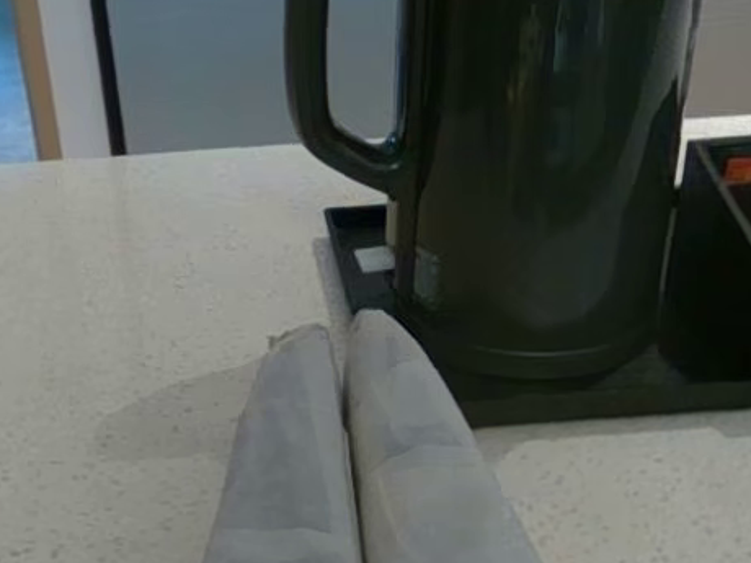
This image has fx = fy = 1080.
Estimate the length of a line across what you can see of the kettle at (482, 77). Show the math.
Real span ≈ 18.5 cm
Endpoints: (285, 46), (680, 109)
Span in pixels = √((680 − 285)² + (109 − 46)²) = 400 px
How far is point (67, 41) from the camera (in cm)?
207.2
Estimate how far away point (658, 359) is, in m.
0.57
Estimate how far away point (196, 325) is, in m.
0.63
